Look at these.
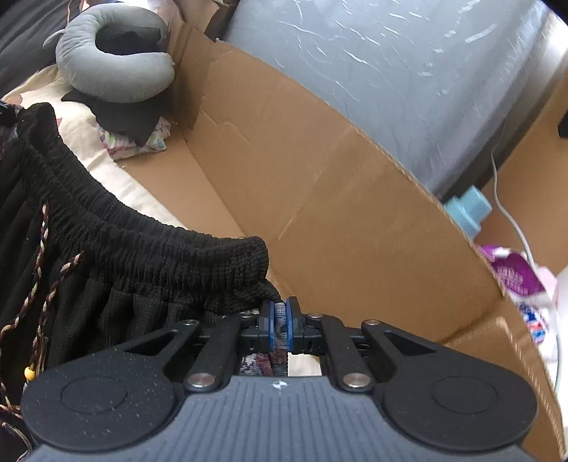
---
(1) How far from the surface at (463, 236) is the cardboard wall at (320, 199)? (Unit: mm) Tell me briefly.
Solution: Just about 144 mm.
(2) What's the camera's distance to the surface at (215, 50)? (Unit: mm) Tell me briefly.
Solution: Approximately 326 mm.
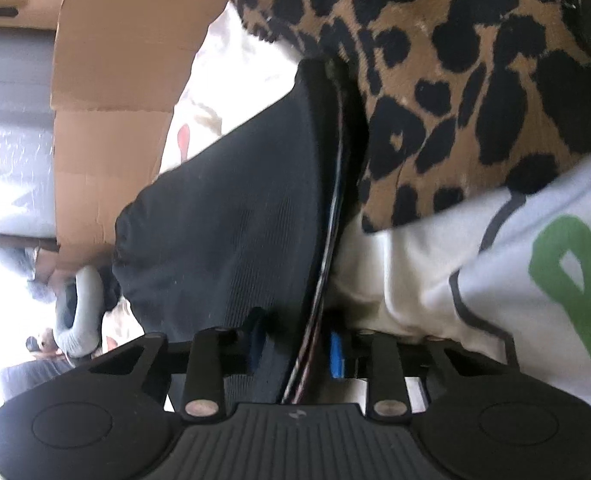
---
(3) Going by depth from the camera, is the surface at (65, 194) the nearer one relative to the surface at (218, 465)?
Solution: no
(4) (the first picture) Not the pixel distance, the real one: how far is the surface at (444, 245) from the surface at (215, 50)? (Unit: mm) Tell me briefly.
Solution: About 409 mm.
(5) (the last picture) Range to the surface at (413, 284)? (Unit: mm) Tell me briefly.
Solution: About 95 mm.
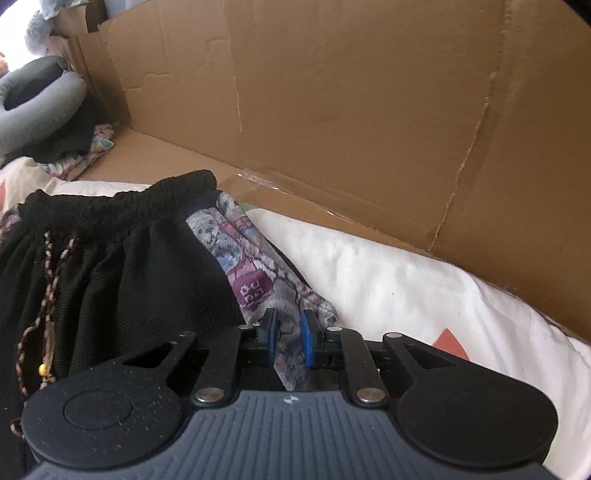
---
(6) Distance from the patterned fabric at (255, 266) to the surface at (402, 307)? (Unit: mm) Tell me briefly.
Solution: Close to 101 mm.
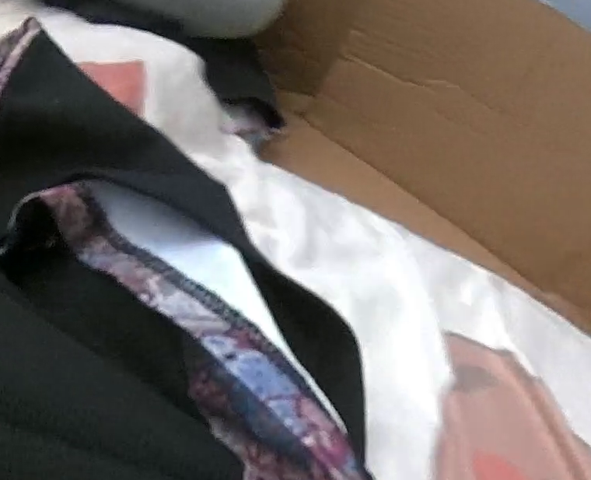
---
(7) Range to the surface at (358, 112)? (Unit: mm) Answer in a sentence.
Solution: It's roughly 551 mm from the lens.
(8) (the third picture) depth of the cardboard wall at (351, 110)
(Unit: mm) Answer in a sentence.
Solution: The cardboard wall at (351, 110) sits about 158 mm away.
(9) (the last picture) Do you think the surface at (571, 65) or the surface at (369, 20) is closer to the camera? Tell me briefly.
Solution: The surface at (571, 65).
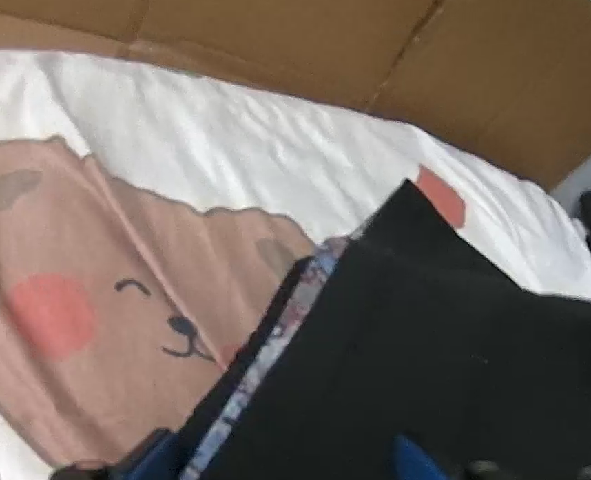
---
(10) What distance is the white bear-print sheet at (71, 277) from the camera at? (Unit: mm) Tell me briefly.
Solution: Somewhere near 186 mm.
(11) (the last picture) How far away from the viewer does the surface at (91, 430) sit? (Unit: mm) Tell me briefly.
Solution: 151 mm, roughly.
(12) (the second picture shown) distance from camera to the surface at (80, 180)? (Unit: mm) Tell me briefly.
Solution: Roughly 507 mm.
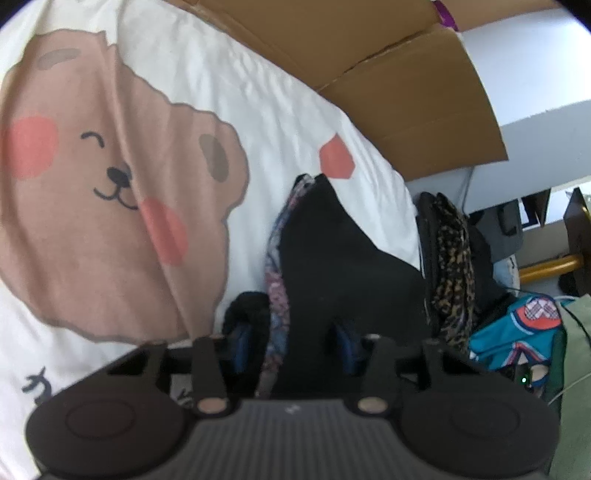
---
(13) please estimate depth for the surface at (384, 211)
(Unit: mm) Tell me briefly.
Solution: Roughly 319 mm from the viewpoint.
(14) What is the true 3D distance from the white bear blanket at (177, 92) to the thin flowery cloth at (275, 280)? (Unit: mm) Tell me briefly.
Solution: Roughly 141 mm.
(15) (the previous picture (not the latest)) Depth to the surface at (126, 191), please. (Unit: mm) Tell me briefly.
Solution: Around 227 mm.
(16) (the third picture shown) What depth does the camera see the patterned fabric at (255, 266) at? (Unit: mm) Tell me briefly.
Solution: Looks like 162 mm.
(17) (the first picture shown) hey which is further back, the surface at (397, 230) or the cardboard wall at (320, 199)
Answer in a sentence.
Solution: The cardboard wall at (320, 199) is the farther one.
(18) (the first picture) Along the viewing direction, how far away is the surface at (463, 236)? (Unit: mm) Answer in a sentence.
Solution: It's about 167 mm away.
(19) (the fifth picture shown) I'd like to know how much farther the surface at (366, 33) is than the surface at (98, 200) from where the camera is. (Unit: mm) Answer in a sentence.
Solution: It's 158 mm farther away.
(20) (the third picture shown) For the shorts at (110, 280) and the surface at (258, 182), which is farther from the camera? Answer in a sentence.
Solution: The surface at (258, 182), it's more distant.
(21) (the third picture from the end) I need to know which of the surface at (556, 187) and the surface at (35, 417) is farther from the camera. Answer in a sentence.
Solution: The surface at (556, 187) lies farther out.
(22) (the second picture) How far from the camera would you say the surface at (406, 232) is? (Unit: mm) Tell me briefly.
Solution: Somewhere near 96 mm.
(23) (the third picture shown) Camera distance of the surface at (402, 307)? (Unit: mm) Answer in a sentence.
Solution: Its depth is about 169 mm.
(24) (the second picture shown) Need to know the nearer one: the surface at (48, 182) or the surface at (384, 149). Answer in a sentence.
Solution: That would be the surface at (384, 149).
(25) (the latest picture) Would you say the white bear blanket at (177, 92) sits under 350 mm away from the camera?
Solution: yes
